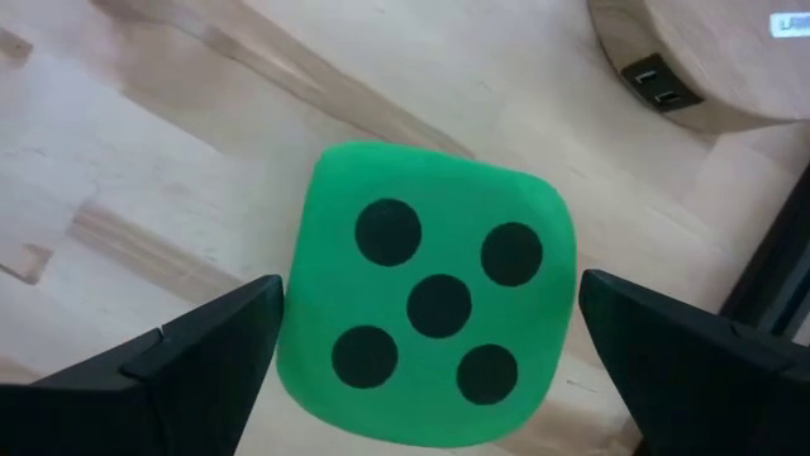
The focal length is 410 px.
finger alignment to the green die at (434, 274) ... Left by 0.1 inches / up by 0.3 inches
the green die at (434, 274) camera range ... 4.2 inches
